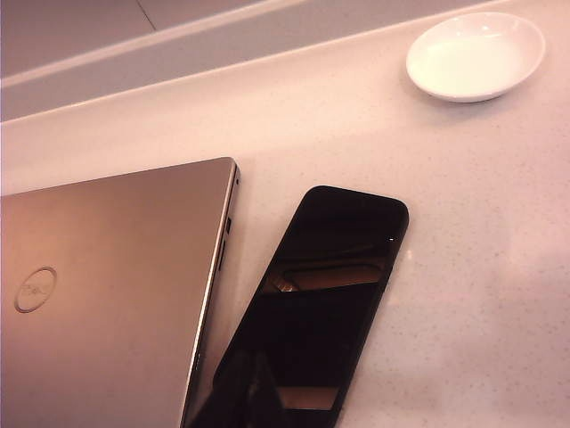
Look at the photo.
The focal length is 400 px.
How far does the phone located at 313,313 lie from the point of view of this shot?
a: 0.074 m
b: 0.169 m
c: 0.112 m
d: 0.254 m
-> d
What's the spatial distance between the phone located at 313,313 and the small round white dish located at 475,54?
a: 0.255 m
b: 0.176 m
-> a
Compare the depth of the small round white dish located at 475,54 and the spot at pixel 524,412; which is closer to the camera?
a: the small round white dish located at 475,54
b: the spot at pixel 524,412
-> b
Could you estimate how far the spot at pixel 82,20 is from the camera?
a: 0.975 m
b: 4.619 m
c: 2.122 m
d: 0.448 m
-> d
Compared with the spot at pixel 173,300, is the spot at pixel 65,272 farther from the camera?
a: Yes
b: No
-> a
